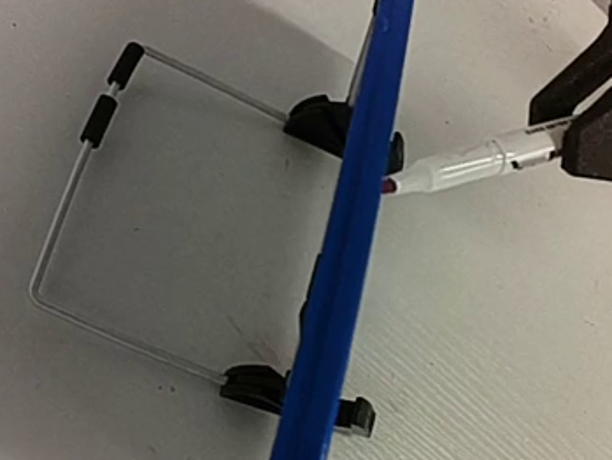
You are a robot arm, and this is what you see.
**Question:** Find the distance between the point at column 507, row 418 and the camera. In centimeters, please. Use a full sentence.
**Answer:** The distance between the lens and the point at column 507, row 418 is 33 cm.

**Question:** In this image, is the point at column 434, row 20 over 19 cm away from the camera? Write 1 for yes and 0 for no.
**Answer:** 1

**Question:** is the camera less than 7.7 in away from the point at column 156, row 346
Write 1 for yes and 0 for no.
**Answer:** 0

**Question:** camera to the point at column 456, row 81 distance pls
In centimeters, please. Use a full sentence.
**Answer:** From where the picture was taken, the point at column 456, row 81 is about 43 cm away.

